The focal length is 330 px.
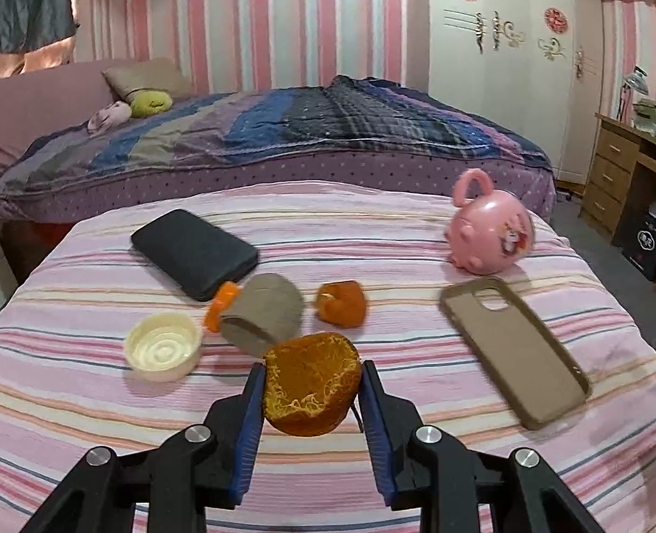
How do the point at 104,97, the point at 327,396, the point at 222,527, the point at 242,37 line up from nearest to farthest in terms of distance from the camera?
the point at 327,396 → the point at 222,527 → the point at 104,97 → the point at 242,37

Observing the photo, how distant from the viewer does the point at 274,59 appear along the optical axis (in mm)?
2298

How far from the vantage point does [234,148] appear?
0.809 m

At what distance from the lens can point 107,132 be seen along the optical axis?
45.53 inches

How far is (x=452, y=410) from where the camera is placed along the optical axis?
0.187 meters

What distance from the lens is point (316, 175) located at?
0.830m

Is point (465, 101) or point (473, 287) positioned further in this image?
point (465, 101)

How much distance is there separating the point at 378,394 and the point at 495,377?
0.517 feet

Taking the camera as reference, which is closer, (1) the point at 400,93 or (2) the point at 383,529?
(2) the point at 383,529

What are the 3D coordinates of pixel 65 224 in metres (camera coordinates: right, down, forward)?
(-0.864, -0.157, 0.853)

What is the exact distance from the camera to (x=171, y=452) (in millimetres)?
61

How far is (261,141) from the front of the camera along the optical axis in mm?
821

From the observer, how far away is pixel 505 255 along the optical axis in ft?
0.924

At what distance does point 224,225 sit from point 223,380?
0.206 m

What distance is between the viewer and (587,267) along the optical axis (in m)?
0.328

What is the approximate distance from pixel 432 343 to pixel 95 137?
1504mm

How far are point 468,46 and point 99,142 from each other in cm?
215.6

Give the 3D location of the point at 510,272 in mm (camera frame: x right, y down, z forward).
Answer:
(187, 4, 309)

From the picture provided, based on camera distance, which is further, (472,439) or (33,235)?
(33,235)

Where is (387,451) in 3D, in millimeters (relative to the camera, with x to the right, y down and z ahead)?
(15, 44, 70)

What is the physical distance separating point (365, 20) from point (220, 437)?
2892 millimetres

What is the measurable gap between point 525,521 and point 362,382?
0.227 ft

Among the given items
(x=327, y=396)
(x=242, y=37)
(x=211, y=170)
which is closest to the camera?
(x=327, y=396)
